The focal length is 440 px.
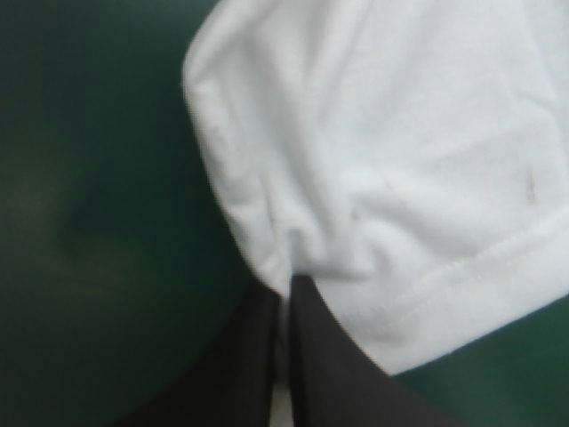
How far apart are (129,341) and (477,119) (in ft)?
0.351

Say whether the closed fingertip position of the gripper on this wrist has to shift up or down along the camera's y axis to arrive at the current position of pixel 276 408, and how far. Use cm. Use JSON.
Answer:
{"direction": "down", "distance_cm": 2.6}

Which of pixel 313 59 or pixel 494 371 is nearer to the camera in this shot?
pixel 313 59

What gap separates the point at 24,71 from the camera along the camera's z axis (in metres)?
0.094

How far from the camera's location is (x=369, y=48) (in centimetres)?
10.1

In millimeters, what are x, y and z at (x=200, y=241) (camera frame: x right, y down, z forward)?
(-20, 12, 110)

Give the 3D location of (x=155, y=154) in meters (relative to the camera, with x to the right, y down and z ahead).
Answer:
(-0.029, -0.009, 0.101)

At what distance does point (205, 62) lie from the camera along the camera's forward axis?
0.095 m

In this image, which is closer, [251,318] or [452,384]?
[251,318]

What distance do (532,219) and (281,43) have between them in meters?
0.082

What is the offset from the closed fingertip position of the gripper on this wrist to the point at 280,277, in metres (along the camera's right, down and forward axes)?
(-0.002, -0.010, -0.009)

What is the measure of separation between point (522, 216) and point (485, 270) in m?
0.017

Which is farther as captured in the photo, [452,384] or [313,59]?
[452,384]

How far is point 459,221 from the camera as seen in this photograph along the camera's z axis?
11.4 cm

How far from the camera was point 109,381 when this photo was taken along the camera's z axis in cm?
12.1

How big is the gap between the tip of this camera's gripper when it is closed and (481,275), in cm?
5.4

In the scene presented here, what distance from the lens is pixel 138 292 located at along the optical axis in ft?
0.370

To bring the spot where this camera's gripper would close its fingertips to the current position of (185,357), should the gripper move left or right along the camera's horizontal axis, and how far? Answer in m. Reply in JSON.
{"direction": "left", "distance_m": 0.028}

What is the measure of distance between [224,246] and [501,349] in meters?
0.086

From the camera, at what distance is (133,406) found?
12.5 centimetres

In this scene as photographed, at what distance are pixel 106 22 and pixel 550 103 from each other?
0.353ft

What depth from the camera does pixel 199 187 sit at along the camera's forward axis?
0.344 feet

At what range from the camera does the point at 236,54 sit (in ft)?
0.318

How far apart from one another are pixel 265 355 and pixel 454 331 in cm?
6.6

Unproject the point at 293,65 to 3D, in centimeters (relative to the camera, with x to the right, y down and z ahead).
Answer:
(0.3, -2.8, 9.9)
